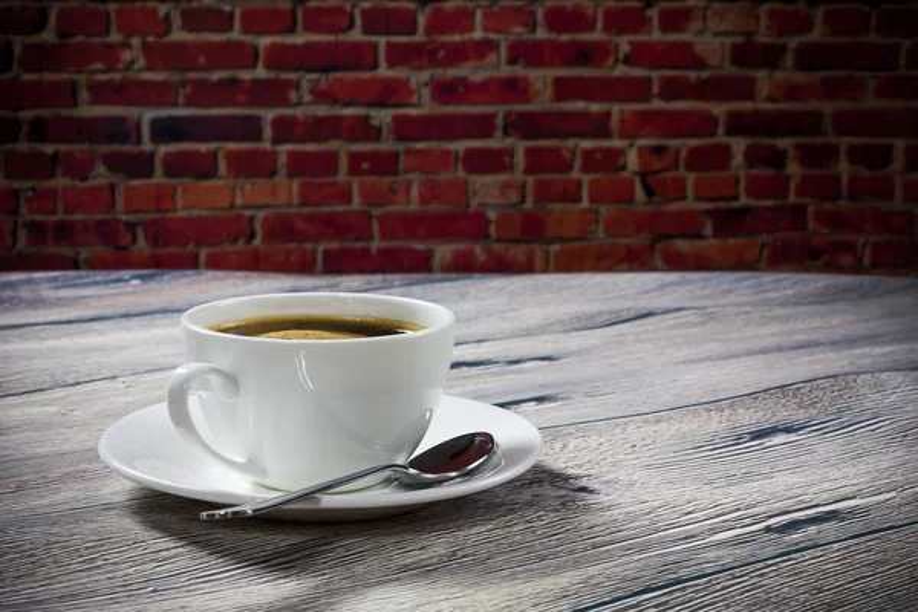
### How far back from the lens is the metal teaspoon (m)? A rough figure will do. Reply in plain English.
It's about 0.56 m away.

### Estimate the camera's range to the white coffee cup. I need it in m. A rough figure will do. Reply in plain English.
Roughly 0.55 m from the viewpoint.

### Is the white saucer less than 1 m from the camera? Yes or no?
Yes

